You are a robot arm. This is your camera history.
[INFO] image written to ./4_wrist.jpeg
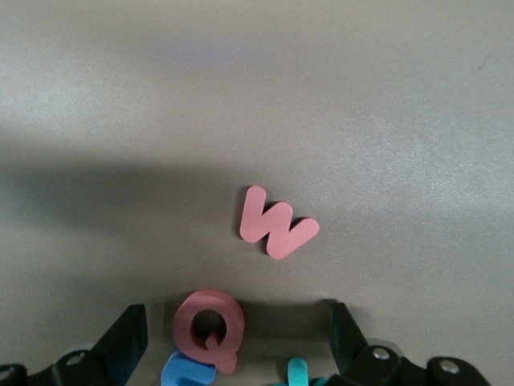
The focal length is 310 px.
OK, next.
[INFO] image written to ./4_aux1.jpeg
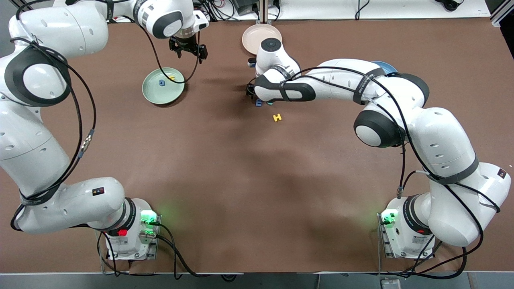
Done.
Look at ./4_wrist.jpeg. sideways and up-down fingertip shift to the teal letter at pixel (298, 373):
right 29 millimeters and down 20 millimeters
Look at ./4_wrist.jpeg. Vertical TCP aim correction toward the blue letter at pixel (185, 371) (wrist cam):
down
